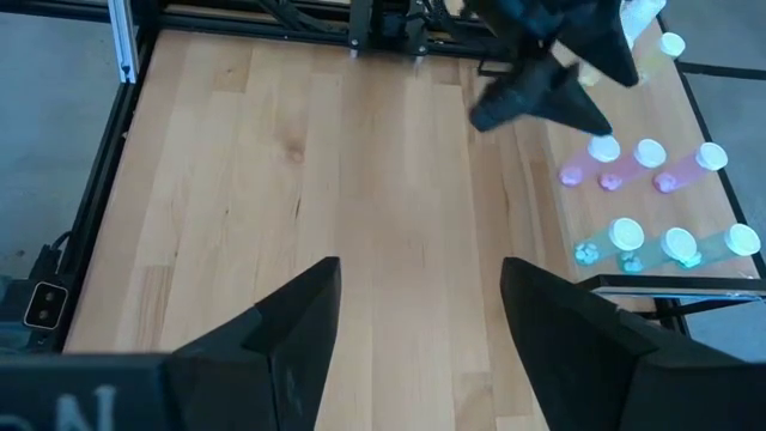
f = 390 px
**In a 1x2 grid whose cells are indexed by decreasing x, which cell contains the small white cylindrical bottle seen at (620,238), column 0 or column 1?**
Column 0

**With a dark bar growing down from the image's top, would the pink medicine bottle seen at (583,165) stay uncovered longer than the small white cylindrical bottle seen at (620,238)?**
No

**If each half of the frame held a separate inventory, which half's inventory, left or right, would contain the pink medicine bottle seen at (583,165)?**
Right

